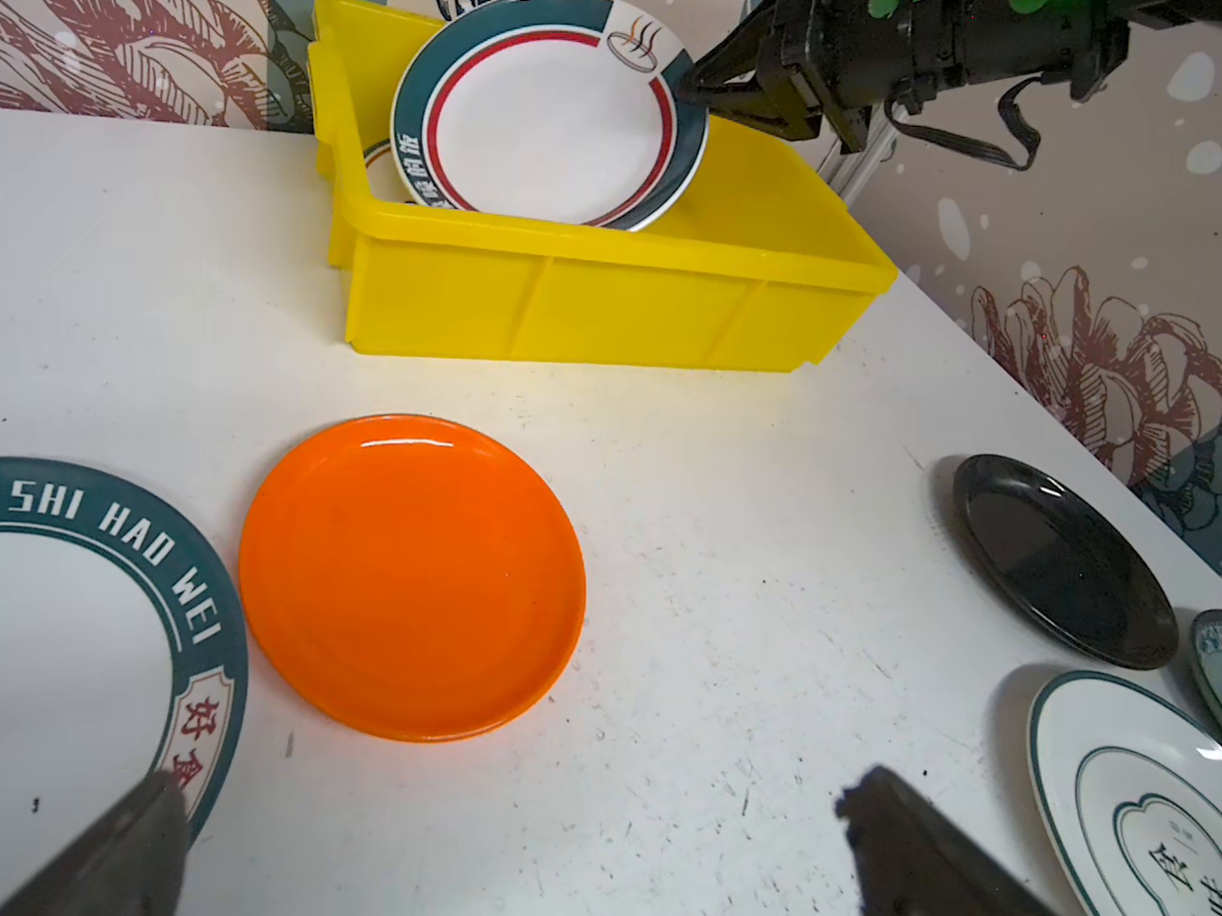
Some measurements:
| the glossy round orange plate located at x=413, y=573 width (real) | 151 mm. |
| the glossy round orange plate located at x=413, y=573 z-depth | 302 mm. |
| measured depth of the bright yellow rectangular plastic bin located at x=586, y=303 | 399 mm. |
